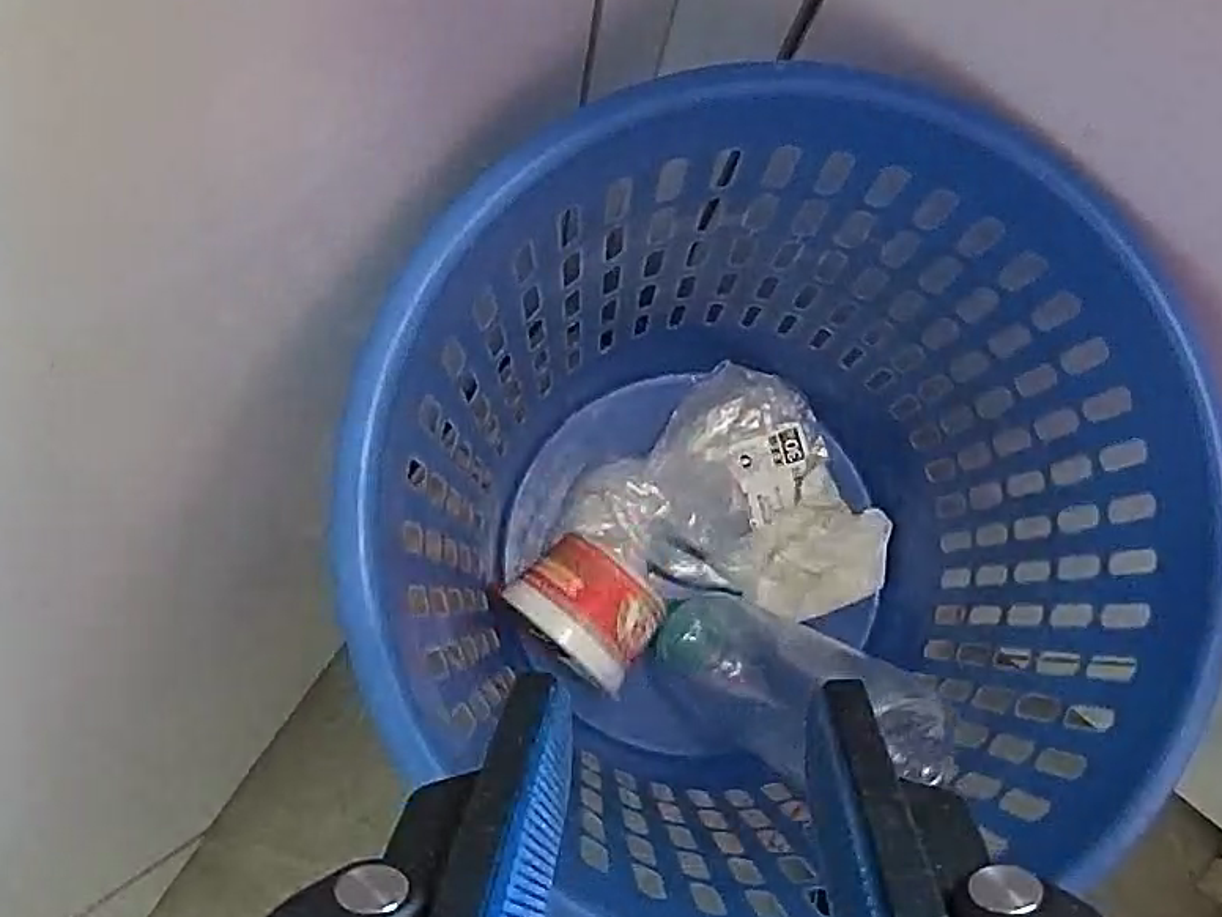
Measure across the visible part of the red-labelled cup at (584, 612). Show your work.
True span ≈ 3.9 cm
Endpoints: (552, 649), (628, 566)
Apparent span = √((628 − 552)² + (649 − 566)²) = 113 px
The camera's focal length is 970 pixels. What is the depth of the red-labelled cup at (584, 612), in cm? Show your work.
Depth = focal length × true span ÷ apparent span = 970 × 3.9 ÷ 113 = 33.5 cm
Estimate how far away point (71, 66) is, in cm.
10.2
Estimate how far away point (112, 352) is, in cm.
15.8
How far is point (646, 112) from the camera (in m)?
0.219
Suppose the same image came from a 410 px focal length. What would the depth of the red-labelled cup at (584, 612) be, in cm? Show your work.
Depth = focal length × true span ÷ apparent span = 410 × 3.9 ÷ 113 = 14.2 cm
